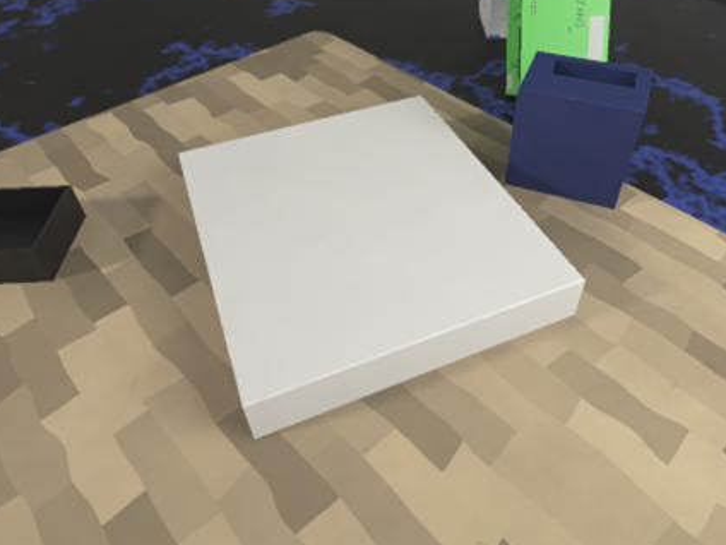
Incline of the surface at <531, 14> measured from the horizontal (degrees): 60°
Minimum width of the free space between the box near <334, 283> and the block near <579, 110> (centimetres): 2.2 centimeters
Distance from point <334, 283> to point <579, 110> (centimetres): 16.0 centimeters
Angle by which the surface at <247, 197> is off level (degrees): 0°
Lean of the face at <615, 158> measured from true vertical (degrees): 0°
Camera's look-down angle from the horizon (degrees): 48°
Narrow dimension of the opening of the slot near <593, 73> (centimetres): 1.8 centimeters
